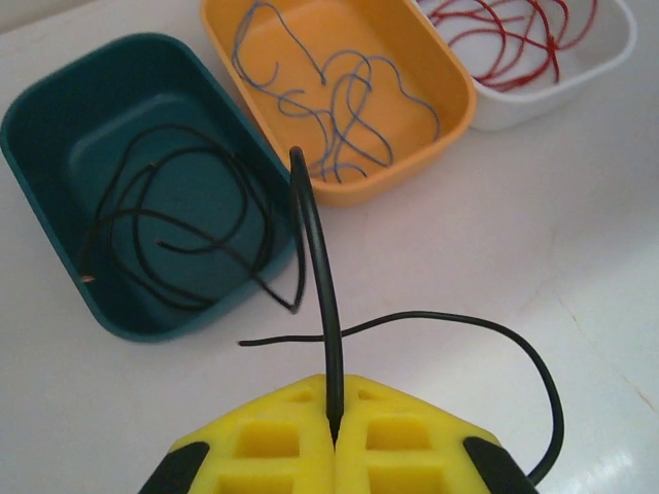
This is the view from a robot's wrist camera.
please estimate depth for pixel [458, 281]
(A) 34 cm
(B) 61 cm
(A)

How far back from the lens is pixel [192, 328]?
(A) 27 cm
(B) 49 cm
(A)

Compare pixel [37, 350] with pixel [303, 68]: which one is closer to the camera?
(A) pixel [37, 350]
(B) pixel [303, 68]
(A)

Camera distance of pixel [195, 351]?
(A) 32 cm
(B) 70 cm
(A)

Is pixel [420, 416] more remote from the camera than pixel [173, 247]?
(A) Yes
(B) No
(B)

Any idea how far pixel [37, 350] is from pixel [195, 351]?
(A) 20 cm
(B) 13 cm
(B)

